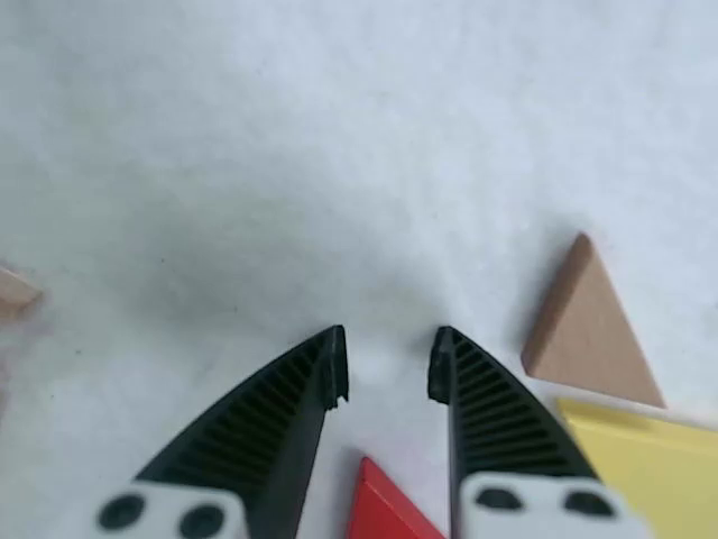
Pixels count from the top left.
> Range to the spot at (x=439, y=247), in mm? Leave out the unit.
111
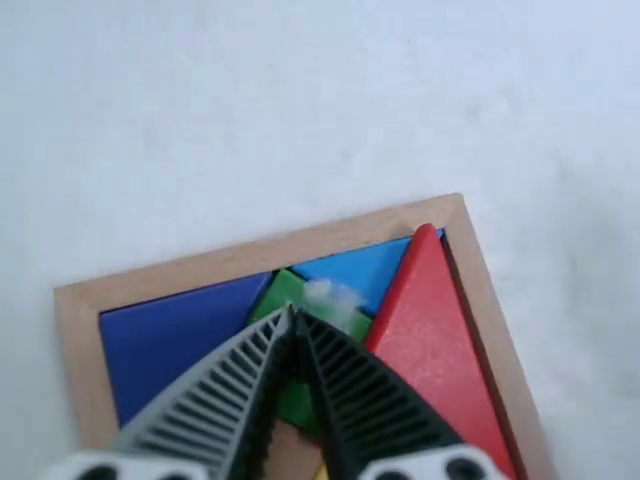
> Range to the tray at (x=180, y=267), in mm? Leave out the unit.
124
